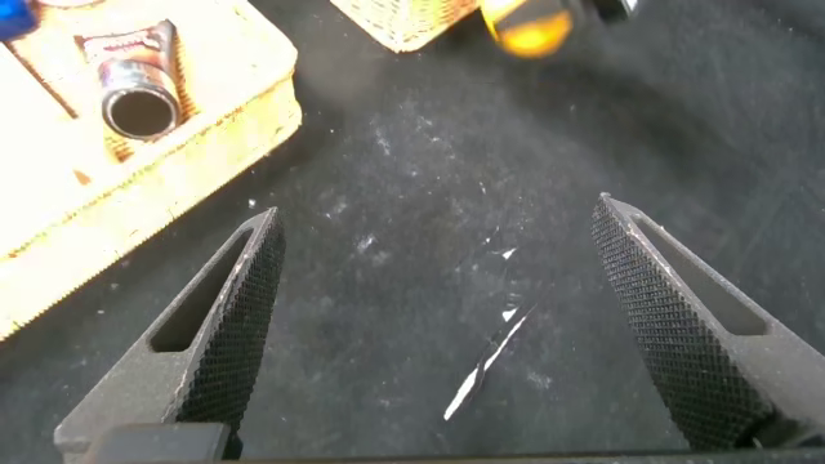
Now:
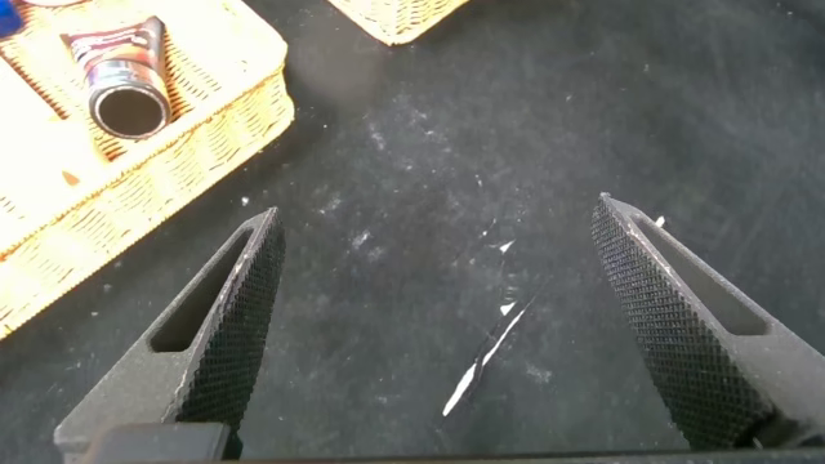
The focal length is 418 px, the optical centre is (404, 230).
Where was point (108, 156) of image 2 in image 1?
[118, 156]
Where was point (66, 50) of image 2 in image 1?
[79, 51]
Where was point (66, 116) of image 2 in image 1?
[76, 115]
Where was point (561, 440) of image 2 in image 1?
[560, 446]
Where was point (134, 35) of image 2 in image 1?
[146, 37]
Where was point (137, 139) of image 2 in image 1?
[146, 140]
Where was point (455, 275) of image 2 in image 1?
[458, 280]
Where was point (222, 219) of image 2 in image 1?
[229, 221]
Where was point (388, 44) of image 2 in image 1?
[396, 51]
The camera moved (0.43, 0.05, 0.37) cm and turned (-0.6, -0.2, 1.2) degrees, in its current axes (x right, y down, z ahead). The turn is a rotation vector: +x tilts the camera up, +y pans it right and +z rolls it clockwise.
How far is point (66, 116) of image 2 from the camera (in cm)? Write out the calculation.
Same point in image 1: (76, 115)
Lens distortion: small
Corrected for the turn = (76, 115) rotated by (0.6, 0.2, -1.2) degrees = (75, 117)
Disparity in x = 75 - 66 = 9 px, too small to triangulate
Depth by eye ≈ 30.6 cm
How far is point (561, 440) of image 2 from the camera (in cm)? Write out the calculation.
Same point in image 1: (560, 446)
Lens distortion: small
Corrected for the turn = (560, 446) rotated by (0.6, 0.2, -1.2) degrees = (565, 437)
Disparity in x = 565 - 561 = 4 px, too small to triangulate
Depth by eye ≈ 25.8 cm
